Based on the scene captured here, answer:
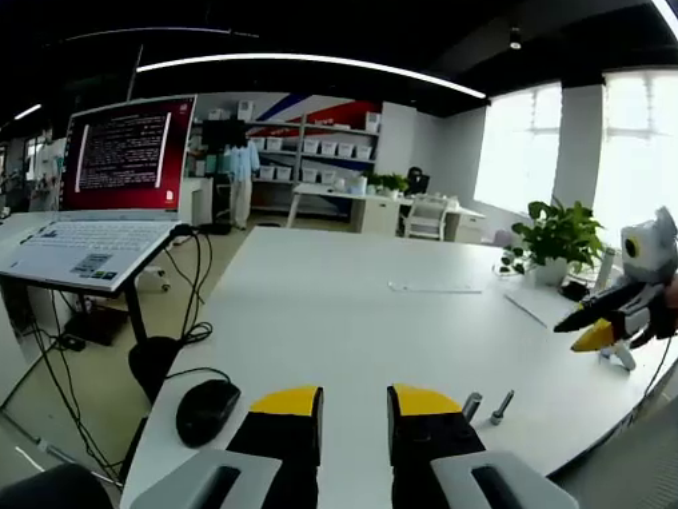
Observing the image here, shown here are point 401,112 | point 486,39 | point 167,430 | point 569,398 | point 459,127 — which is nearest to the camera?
point 167,430

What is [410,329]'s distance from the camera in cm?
55.4

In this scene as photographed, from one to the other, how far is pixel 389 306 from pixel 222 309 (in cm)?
37.5

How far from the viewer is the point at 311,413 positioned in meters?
0.082

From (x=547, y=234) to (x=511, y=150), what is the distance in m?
3.337

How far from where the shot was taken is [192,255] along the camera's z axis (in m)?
2.956

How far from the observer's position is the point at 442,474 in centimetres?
4.8

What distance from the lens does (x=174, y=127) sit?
435mm

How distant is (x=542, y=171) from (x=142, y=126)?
380.0 cm

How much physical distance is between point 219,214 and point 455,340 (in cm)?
438.7

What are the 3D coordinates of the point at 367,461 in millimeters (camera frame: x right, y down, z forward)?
(30, 236, 258)

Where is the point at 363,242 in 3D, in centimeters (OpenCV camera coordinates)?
(10.3, -5.0, 117.2)

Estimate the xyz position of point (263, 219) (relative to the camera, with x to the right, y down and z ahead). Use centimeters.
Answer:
(-134.9, -62.2, 490.8)

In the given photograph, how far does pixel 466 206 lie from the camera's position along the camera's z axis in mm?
4455

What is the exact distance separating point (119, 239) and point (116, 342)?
1.623 metres

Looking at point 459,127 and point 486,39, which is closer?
point 486,39

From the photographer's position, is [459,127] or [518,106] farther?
[459,127]

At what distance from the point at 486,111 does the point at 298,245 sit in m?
4.646

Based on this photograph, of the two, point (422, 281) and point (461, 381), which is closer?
point (461, 381)

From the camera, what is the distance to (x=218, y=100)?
494.6cm

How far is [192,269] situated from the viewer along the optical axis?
2603mm

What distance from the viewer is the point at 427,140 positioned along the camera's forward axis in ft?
18.087

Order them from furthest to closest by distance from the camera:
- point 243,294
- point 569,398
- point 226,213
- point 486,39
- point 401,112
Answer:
point 401,112 > point 226,213 > point 486,39 > point 243,294 > point 569,398
